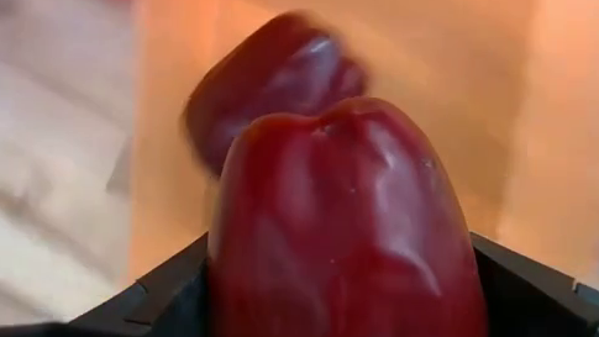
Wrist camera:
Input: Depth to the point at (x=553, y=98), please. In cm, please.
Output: Roughly 20.5 cm from the viewpoint.
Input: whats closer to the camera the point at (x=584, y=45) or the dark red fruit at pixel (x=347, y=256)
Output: The dark red fruit at pixel (x=347, y=256) is nearer.
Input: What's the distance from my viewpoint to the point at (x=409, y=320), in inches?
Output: About 2.8 in from the camera.
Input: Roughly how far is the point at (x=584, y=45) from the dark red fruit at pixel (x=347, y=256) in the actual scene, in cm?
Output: The distance is about 20.5 cm.
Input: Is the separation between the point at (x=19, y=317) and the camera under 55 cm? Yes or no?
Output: yes
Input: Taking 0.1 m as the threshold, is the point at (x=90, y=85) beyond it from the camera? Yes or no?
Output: yes
